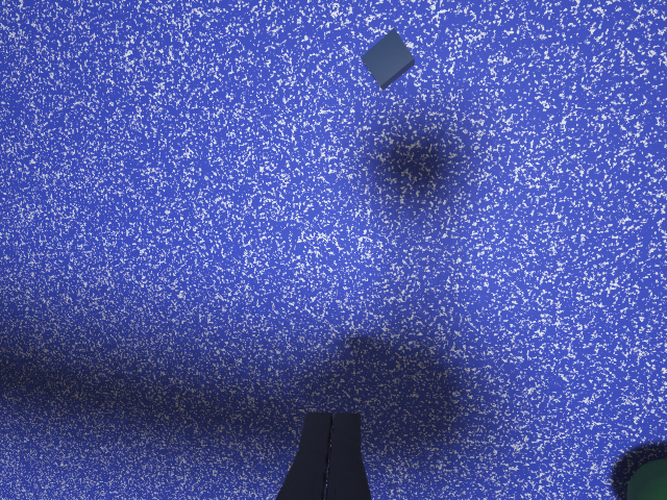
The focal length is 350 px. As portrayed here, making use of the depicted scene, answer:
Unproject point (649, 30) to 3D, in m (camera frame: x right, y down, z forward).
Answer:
(0.143, -0.099, 0.145)

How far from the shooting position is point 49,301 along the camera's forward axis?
27.7 centimetres

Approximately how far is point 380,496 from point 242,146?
24.8 centimetres

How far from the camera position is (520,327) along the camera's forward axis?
0.614 feet

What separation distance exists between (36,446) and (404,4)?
0.434 meters

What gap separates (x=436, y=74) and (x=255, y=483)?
0.299 meters

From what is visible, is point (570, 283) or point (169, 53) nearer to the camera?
point (570, 283)

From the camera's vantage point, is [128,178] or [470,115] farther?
[128,178]

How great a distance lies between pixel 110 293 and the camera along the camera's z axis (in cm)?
25.9

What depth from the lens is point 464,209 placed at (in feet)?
0.598

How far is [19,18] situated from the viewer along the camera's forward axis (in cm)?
23.1

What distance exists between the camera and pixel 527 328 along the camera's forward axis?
186 millimetres

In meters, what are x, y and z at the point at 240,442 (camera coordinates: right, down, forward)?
(-0.066, 0.140, 0.258)

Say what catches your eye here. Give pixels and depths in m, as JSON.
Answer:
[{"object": "block", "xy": [388, 59], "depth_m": 0.169}]

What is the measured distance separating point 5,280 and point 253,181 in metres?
0.222

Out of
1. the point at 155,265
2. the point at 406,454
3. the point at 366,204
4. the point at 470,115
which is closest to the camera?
the point at 470,115

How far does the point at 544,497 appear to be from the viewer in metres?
0.204

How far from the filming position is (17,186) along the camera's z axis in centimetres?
26.1
